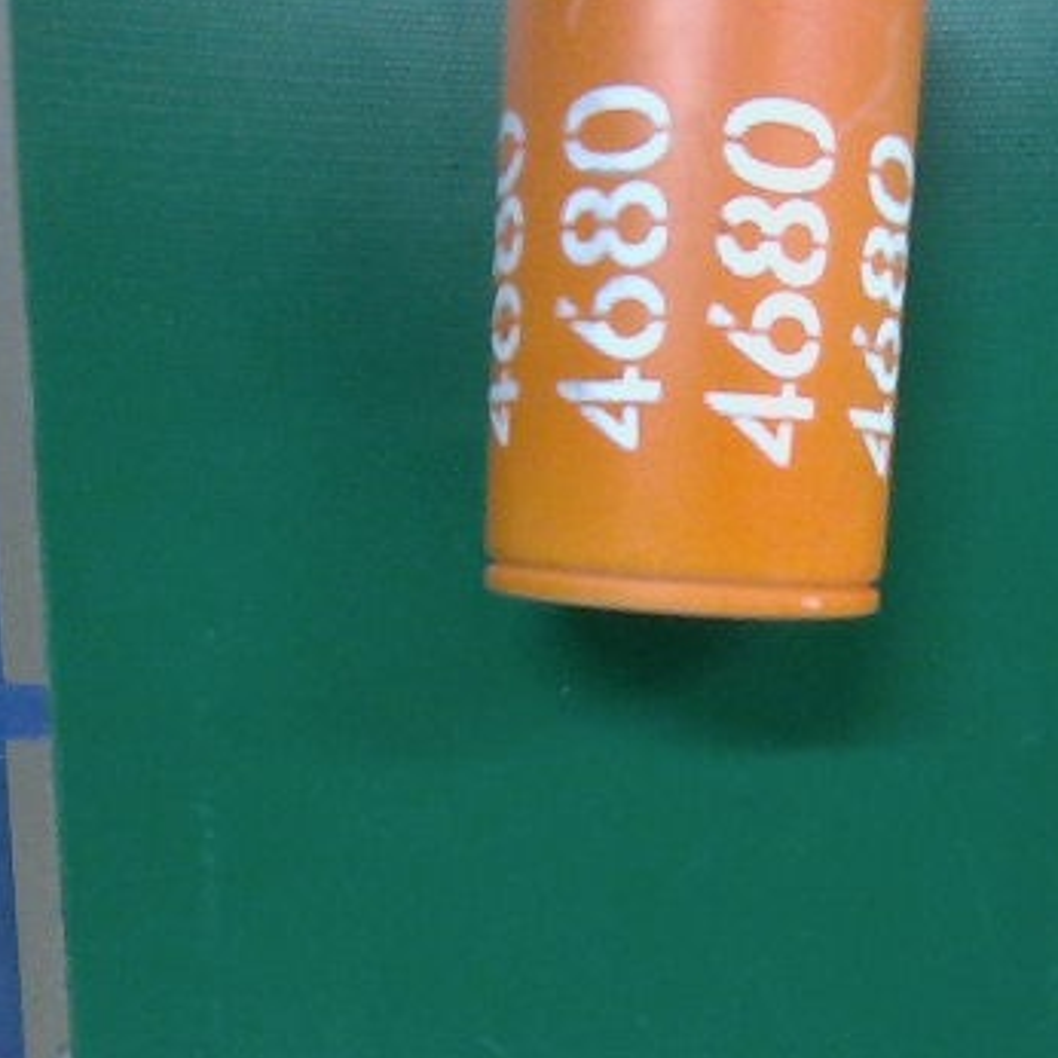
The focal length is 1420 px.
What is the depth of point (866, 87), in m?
0.143
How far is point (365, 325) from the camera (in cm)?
17.7
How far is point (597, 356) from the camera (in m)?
0.142
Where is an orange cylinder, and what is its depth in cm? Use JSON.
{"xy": [713, 87], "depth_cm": 13.7}
